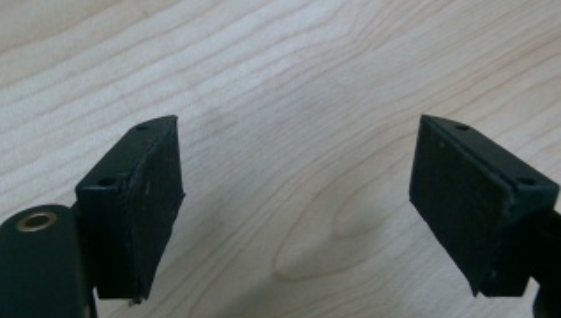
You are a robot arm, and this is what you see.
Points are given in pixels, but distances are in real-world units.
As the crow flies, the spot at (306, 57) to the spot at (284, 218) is 0.07 m.
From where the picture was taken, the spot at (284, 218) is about 0.14 m away.
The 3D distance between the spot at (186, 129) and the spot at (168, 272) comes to 0.05 m.
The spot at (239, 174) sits 0.14 m from the camera.
